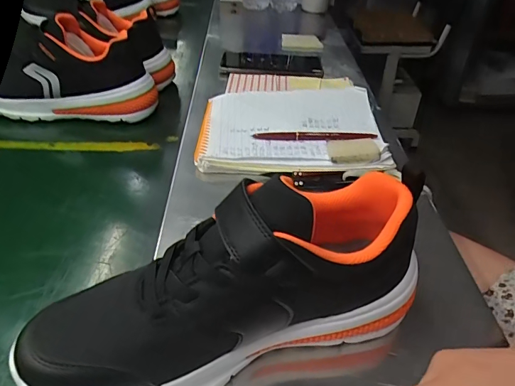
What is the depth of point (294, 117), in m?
0.46
